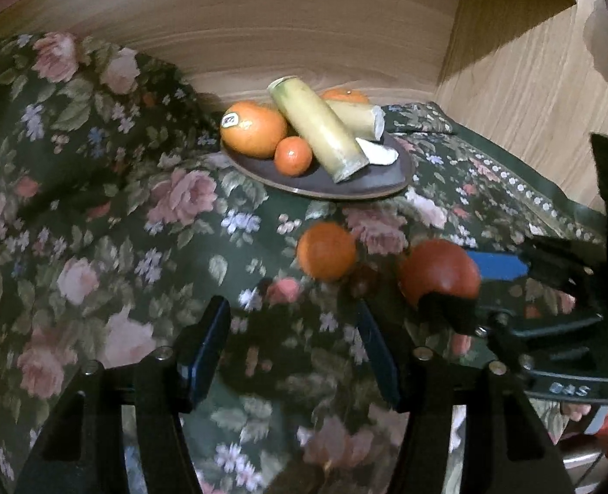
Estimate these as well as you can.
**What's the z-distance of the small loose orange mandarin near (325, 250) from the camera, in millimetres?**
156 millimetres.

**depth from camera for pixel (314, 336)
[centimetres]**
14.5 centimetres.

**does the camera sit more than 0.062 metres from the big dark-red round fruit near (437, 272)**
Yes.

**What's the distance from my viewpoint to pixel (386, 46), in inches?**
12.1 inches.

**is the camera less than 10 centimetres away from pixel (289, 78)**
No.

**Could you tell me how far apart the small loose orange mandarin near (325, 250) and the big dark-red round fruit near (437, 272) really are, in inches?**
2.6 inches.

